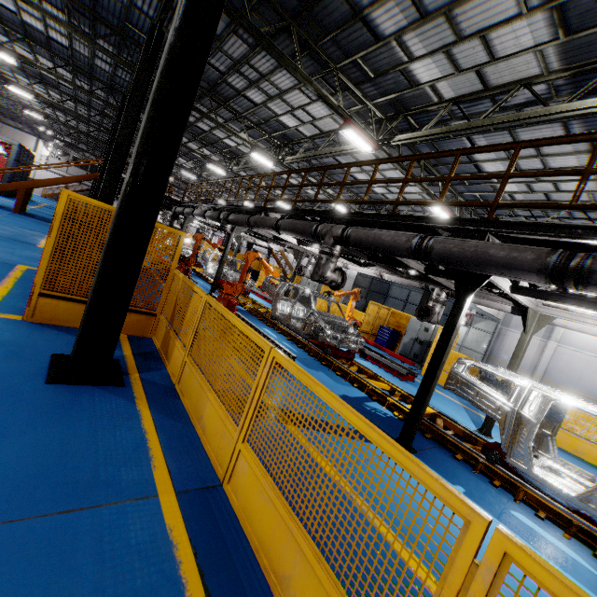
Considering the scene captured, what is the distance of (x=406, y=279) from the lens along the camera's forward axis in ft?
35.0

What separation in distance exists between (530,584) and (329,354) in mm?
6235

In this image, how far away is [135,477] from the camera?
2.74 metres

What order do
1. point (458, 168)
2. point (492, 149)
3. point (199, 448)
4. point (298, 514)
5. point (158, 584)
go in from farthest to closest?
point (458, 168), point (492, 149), point (199, 448), point (298, 514), point (158, 584)

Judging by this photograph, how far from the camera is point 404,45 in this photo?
8.26m

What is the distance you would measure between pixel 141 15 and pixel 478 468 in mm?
17132

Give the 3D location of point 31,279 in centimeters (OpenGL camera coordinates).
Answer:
(-627, 45, -700)

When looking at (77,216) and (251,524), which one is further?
(77,216)

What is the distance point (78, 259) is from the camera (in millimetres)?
5109

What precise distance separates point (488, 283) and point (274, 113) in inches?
503

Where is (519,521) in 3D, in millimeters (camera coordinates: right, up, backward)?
(3167, -3207, -4285)

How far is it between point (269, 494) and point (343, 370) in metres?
6.20

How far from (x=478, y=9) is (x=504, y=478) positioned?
9737mm

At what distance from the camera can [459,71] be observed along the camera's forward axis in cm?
841

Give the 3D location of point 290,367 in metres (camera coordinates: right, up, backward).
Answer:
(-0.07, -0.61, -2.61)

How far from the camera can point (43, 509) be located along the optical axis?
2.18 meters

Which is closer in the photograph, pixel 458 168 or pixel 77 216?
pixel 77 216

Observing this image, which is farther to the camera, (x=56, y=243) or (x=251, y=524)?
(x=56, y=243)

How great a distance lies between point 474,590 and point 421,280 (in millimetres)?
9585

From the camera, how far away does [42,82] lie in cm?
2186

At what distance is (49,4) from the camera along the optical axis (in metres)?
12.3

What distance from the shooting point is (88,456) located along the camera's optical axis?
277 centimetres

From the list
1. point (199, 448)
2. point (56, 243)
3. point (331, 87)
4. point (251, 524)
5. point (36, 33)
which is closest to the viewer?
point (251, 524)
